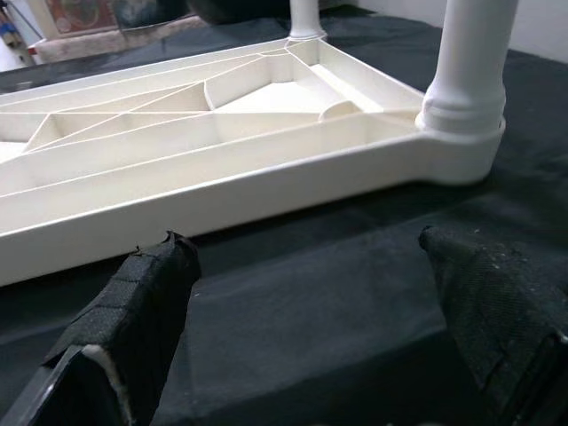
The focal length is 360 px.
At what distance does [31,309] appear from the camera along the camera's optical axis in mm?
177

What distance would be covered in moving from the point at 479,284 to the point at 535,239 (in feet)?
0.410

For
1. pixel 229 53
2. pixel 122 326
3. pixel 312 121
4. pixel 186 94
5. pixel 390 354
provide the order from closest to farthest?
pixel 122 326, pixel 390 354, pixel 312 121, pixel 186 94, pixel 229 53

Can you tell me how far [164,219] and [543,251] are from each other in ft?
0.594

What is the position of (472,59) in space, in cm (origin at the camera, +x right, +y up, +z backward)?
(9.7, 8.1, -18.5)

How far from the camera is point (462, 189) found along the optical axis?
213mm

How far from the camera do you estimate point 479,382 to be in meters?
0.072

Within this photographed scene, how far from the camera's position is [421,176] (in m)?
0.221

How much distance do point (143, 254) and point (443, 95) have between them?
0.186 meters

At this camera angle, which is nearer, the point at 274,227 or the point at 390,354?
the point at 390,354

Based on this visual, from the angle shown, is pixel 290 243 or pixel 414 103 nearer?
pixel 290 243

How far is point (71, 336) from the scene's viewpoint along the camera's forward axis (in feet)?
0.199

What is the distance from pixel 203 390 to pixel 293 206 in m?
0.109

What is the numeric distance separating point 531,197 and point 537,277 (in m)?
0.160

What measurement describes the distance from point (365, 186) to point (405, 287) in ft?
0.239

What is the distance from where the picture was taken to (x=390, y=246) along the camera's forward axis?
0.599 feet

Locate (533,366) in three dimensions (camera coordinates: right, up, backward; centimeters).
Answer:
(4.3, -2.7, -6.3)

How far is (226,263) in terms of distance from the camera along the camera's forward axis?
0.603 feet

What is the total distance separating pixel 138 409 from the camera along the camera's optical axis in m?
0.069

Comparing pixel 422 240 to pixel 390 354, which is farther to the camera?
pixel 390 354

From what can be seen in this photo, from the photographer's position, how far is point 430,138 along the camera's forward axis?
208 millimetres

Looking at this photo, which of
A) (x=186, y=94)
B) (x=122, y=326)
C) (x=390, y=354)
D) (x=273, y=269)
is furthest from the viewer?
(x=186, y=94)

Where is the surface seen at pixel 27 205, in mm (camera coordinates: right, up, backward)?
(-138, 4, -189)
